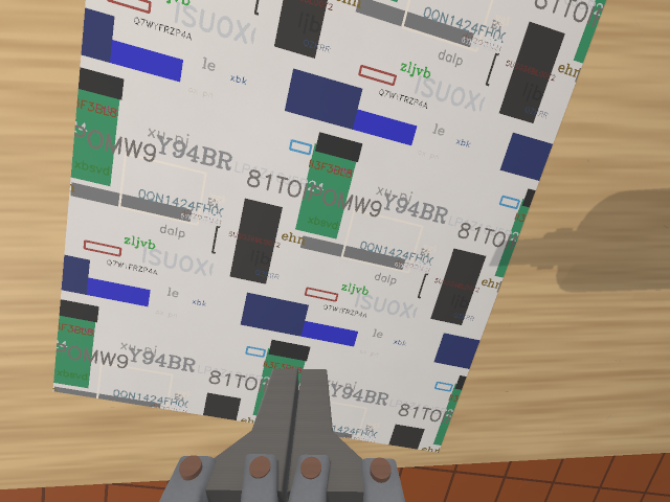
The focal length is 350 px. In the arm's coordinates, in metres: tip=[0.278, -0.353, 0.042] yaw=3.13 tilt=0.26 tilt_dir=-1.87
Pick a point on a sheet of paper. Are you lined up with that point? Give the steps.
Sheet of paper: pixel (304, 198)
Where the gripper would land: (303, 299)
Error right in the picture: about 0.000 m
Error up in the picture: about 0.050 m
Picture right, in the arm's axes = (cos(yaw), sin(yaw)) = (cos(3.13), sin(3.13)) = (-1.000, 0.012)
Picture up, in the arm's axes = (-sin(yaw), cos(yaw)) = (-0.012, -1.000)
Move = error right * picture right + error up * picture up = 0.000 * (-1.000, 0.012) + 0.050 * (-0.012, -1.000) = (-0.001, -0.050) m
Target = tip + move = (0.278, -0.353) + (-0.001, -0.050) = (0.277, -0.403) m
Distance to move = sqrt((-0.001)^2 + (-0.050)^2) = 0.050 m
Lined up (within 0.02 m)? 0.050 >= 0.02, so no
